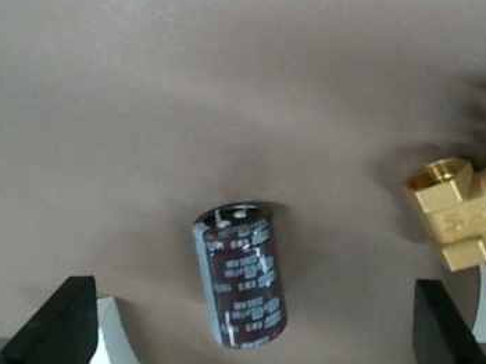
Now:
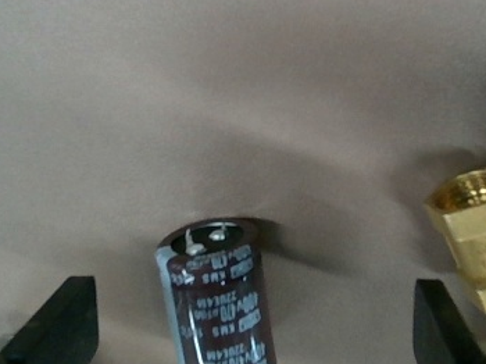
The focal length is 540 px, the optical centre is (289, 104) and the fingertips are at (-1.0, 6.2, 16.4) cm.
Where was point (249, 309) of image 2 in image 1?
[266, 269]
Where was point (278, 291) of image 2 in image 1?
[288, 255]
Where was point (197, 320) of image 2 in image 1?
[226, 277]
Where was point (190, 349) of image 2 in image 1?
[221, 301]
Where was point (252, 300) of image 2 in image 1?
[268, 262]
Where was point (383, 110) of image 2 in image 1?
[368, 114]
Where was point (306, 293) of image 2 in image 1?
[311, 257]
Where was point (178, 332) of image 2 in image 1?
[211, 288]
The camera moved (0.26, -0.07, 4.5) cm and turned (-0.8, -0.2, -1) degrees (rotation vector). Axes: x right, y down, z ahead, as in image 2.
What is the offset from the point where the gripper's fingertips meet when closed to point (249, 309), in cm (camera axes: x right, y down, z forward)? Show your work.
In image 1: (266, 269)
Lens distortion: small
Without the rotation = (266, 269) rotated by (0.8, 0.2, 1) degrees = (265, 260)
Shift in y = 260 − 309 = -49 px
Pixels from centre = 260 − 104 = 156 px
Depth = (focal length × move down − pixels from centre × move ahead) ÷ shift = (540 × (-0.07) − 156 × 4.5) ÷ (-49) = (-37.8 − 702) ÷ (-49) = -739.8 ÷ (-49) = 15.1 cm
Right of the camera = (x − centre x) × depth ÷ focal length = (249 − 289) × 15.1 ÷ 540 = -1.1 cm
Down from the camera = (y − centre y) × depth ÷ focal length = (309 − 104) × 15.1 ÷ 540 = 5.7 cm
From the fingertips = (right, down, depth) − fingertips = (-1.1, 5.7, 15.1) − (-1.0, 6.2, 16.4) = (-0.1, -0.5, -1.3) cm
Between the fingers? yes
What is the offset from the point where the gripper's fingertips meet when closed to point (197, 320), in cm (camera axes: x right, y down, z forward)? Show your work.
In image 1: (226, 277)
Lens distortion: small
Without the rotation = (226, 277) rotated by (0.8, 0.2, 1) degrees = (225, 268)
Shift in y = 268 − 320 = -52 px
Pixels from centre = 268 − 104 = 164 px
Depth = (focal length × move down − pixels from centre × move ahead) ÷ shift = (540 × (-0.07) − 164 × 4.5) ÷ (-52) = (-37.8 − 738) ÷ (-52) = -775.8 ÷ (-52) = 14.9 cm
Right of the camera = (x − centre x) × depth ÷ focal length = (197 − 289) × 14.9 ÷ 540 = -2.5 cm
Down from the camera = (y − centre y) × depth ÷ focal length = (320 − 104) × 14.9 ÷ 540 = 6.0 cm
From the fingertips = (right, down, depth) − fingertips = (-2.5, 6.0, 14.9) − (-1.0, 6.2, 16.4) = (-1.5, -0.2, -1.5) cm
Between the fingers? yes
